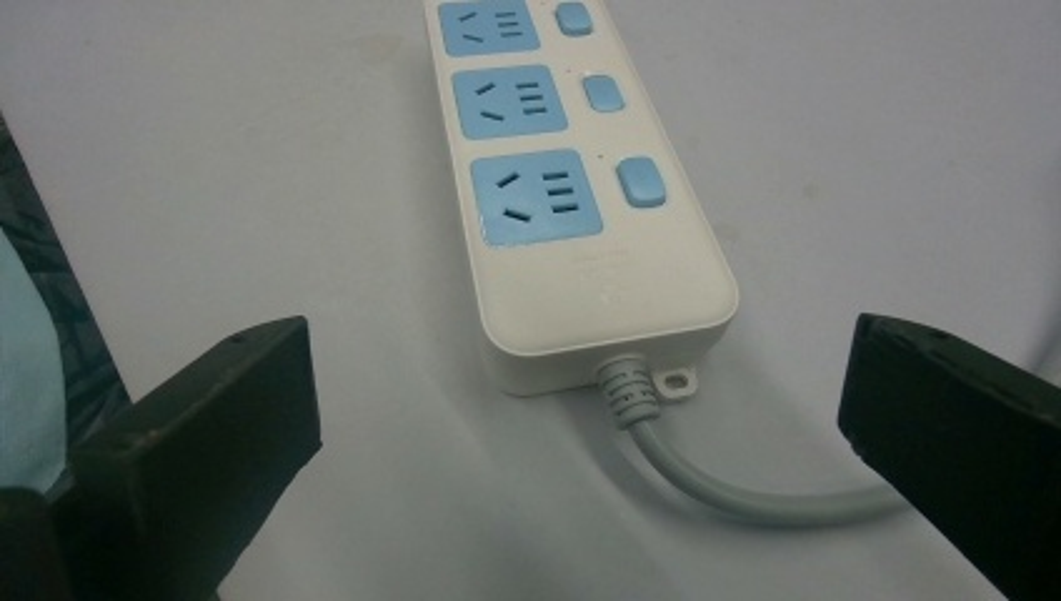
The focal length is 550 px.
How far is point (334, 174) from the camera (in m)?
0.198
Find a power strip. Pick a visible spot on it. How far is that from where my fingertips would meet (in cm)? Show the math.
Where the fingertips would meet: at (572, 331), depth ~ 11.2 cm
Power strip: at (606, 284), depth ~ 14.4 cm
Ahead = object depth - fingertip depth = 14.4 - 11.2 = 3.2 cm
Right of the fingertips ~ 1.2 cm
Down from the fingertips ~ -1.1 cm
Distance = sqrt(ahead**2 + right**2 + down**2) = sqrt(3.2**2 + 1.2**2 + (-1.1)**2) = 3.6 cm
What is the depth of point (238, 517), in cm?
7.1
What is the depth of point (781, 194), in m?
0.203
